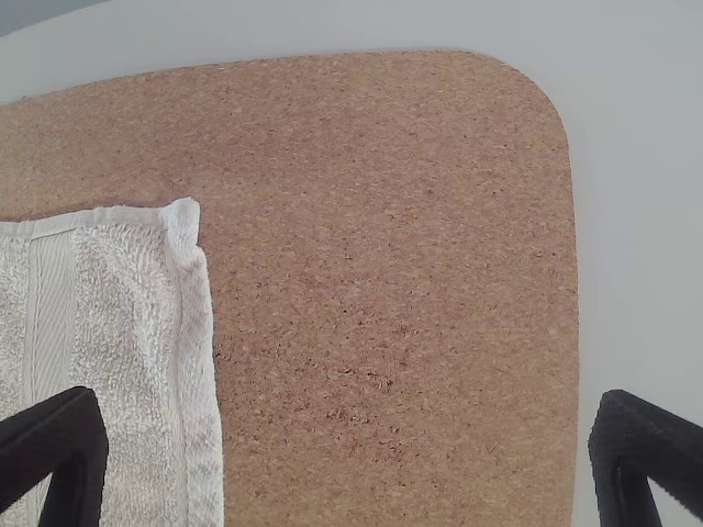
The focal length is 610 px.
how far away is point [571, 441] from point [79, 258]
Report lengths in cm.
Answer:
Approximately 19.2 cm.
how far away is point [613, 326] from point [101, 437]
Report lengths in cm.
Answer:
Approximately 16.7 cm.
how far away is point [144, 169] from point [99, 250]
Report lengths in cm.
Answer:
Approximately 3.6 cm.
distance camera point [79, 258]
Report lengths in cm.
Answer:
Estimated at 21.5 cm.
Compared with point [101, 437], is point [47, 372] closer to the camera? Answer yes or no.
Answer:
No
Give me the depth of point [571, 441]. Report lengths in cm.
Answer:
17.8 cm from the camera.
What's the depth of point [99, 250] in this frame? Report lengths in cm.
Answer:
I'd say 21.4 cm.
